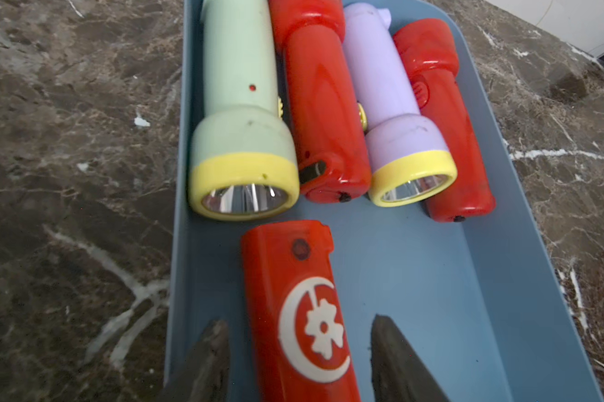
need to line the fingers up with the pale green flashlight at (239, 101), which way, left or right?
=> left
how far ahead of the gripper tips is the slate-blue storage box at (411, 291) along its axis
Report lengths in meters. Round it. Number only.
=> 0.06
quick check: the slate-blue storage box at (411, 291) left or right of the tool tip
=> right
Give the along-axis distance from the fingertip plane to the pale green flashlight at (239, 101). Report lengths in meters. Round it. Number only.
=> 0.06
How far are the gripper fingertips from the white crescent at (291, 334) in meters? Round it. Number only.
=> 0.01
